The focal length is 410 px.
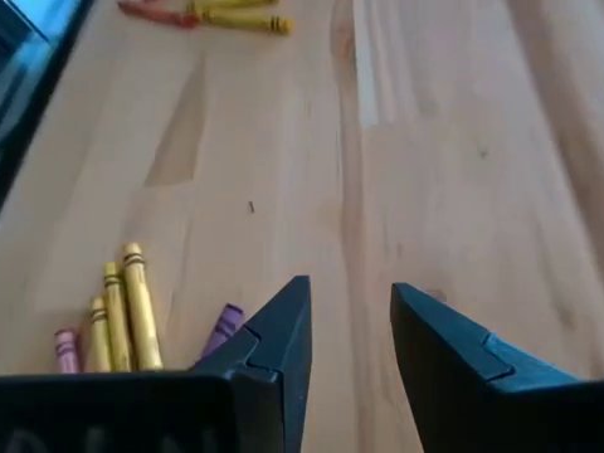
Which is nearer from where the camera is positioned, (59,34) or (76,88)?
(76,88)

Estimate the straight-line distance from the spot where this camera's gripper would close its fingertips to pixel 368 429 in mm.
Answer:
67

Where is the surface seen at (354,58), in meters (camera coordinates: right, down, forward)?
(0.031, -0.099, 0.240)

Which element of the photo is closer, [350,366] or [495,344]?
[495,344]

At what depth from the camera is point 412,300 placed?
0.091m

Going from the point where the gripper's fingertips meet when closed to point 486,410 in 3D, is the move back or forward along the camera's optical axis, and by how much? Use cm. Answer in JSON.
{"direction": "back", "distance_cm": 5.0}

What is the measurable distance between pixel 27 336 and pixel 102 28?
253 millimetres

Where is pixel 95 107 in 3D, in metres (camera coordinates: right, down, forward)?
(-0.142, -0.082, 0.288)

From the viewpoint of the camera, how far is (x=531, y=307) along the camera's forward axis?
0.149 meters

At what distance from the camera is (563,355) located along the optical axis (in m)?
0.139

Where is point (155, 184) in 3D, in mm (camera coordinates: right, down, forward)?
(-82, -24, 235)

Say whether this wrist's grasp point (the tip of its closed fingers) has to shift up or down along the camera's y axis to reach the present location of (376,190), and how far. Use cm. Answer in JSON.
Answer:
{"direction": "up", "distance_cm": 3.6}

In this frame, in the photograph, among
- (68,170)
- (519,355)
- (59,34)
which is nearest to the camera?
(519,355)

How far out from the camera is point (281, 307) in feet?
0.280

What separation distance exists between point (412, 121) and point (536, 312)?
10.9 centimetres

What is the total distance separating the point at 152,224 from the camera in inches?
8.73

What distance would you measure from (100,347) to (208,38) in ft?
0.705

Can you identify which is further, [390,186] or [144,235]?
[144,235]

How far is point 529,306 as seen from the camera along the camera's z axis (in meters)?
0.149

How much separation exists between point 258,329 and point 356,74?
194 mm

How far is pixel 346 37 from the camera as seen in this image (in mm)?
251

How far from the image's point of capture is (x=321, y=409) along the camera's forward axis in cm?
15.4

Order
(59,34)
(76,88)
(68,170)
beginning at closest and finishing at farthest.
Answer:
(68,170), (76,88), (59,34)

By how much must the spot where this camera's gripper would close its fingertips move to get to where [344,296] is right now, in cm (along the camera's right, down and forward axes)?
(0.2, 1.1, 6.4)

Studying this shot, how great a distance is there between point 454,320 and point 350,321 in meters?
0.089

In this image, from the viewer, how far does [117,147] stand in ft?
0.854

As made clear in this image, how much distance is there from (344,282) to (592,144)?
0.410 ft
